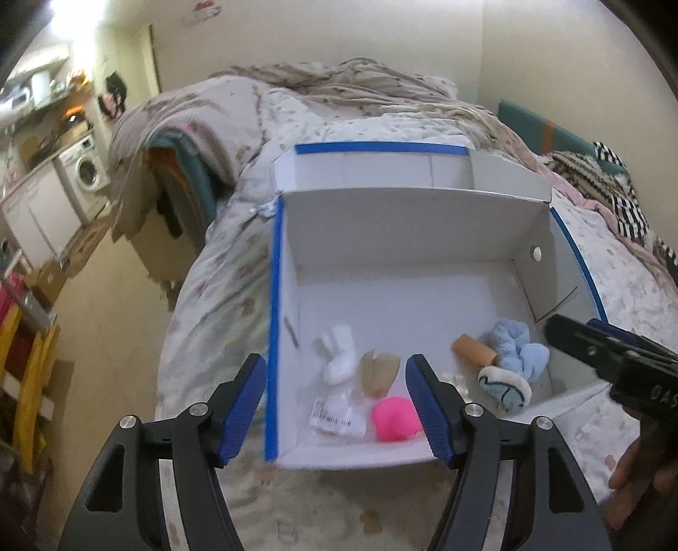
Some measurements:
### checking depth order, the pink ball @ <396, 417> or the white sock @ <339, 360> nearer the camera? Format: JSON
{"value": "pink ball"}

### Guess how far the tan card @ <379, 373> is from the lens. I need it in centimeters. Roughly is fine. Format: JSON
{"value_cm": 25}

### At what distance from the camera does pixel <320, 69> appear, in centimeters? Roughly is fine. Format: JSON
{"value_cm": 103}

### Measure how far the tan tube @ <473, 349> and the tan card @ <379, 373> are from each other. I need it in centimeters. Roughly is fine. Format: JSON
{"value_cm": 11}

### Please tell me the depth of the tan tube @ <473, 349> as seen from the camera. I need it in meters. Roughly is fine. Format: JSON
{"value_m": 0.25}

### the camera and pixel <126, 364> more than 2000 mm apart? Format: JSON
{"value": false}

